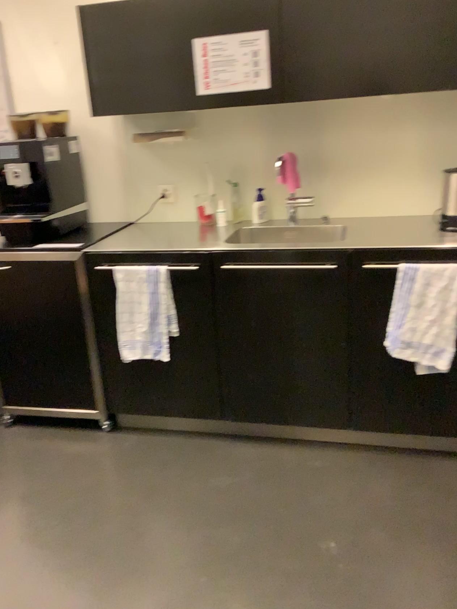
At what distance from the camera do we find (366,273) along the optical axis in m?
2.21

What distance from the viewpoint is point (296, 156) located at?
8.94 ft

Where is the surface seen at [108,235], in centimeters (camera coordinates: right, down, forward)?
(-64, -37, 304)

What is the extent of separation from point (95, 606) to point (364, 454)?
123 cm

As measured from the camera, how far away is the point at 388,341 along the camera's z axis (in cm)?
223

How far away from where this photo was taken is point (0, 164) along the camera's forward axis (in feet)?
8.60

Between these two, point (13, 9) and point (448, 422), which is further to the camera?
point (13, 9)

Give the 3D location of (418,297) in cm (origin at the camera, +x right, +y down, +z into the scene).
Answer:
(71, -3, 217)

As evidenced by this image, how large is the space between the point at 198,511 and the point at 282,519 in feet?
1.03

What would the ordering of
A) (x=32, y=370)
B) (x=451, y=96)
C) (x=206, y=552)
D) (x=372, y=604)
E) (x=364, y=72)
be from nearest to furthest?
(x=372, y=604) → (x=206, y=552) → (x=364, y=72) → (x=451, y=96) → (x=32, y=370)

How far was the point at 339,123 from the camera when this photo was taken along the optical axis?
2633 mm

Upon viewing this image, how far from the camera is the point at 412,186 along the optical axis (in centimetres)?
265

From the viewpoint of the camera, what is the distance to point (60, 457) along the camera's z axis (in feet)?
8.41

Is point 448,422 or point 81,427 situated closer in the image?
point 448,422

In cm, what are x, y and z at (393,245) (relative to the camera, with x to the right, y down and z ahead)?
(77, -27, 267)

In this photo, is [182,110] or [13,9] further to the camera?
[13,9]

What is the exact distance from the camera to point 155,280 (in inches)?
93.3

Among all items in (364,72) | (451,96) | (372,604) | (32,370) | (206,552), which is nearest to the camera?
(372,604)

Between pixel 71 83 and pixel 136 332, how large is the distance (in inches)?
52.8

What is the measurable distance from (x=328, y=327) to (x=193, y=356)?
1.97 feet

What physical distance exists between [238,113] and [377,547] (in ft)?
6.35

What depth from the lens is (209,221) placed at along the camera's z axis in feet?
9.34

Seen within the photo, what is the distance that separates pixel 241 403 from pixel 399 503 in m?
0.75
